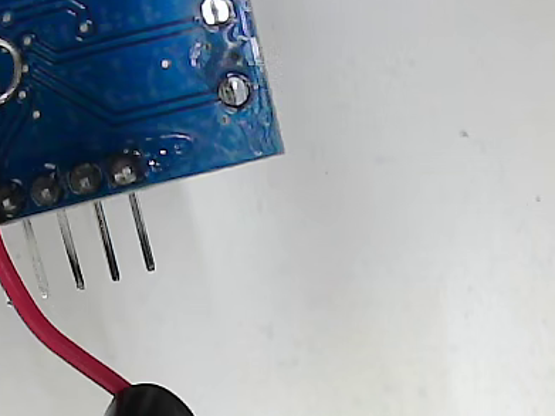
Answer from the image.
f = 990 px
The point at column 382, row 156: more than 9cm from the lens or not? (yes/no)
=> yes
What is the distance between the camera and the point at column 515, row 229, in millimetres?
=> 220mm
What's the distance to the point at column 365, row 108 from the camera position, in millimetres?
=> 212mm
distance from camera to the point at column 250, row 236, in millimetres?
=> 213mm
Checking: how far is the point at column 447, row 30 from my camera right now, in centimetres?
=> 21cm
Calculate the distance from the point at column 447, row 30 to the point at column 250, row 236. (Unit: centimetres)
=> 6cm
